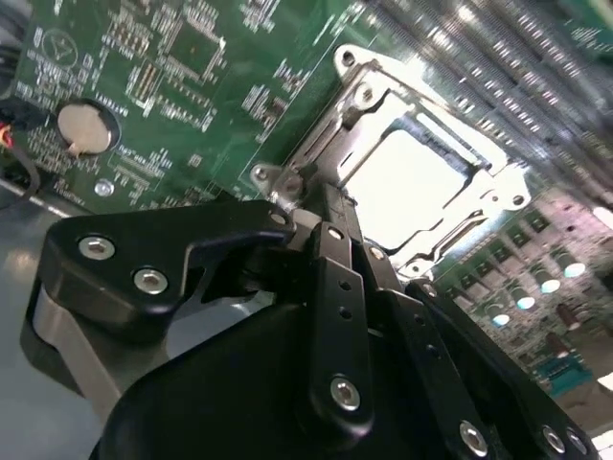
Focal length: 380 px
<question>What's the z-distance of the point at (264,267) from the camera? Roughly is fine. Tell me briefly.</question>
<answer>The camera is separated from the point at (264,267) by 0.11 metres.</answer>
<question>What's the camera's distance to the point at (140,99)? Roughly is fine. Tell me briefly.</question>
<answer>In camera coordinates, the point at (140,99) has a depth of 0.14 metres.</answer>
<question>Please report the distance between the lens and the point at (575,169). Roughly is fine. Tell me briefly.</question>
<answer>From the viewpoint of this photo, the point at (575,169) is 0.15 metres away.</answer>
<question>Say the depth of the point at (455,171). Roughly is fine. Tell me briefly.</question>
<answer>Along the camera's viewing axis, the point at (455,171) is 0.15 metres out.</answer>
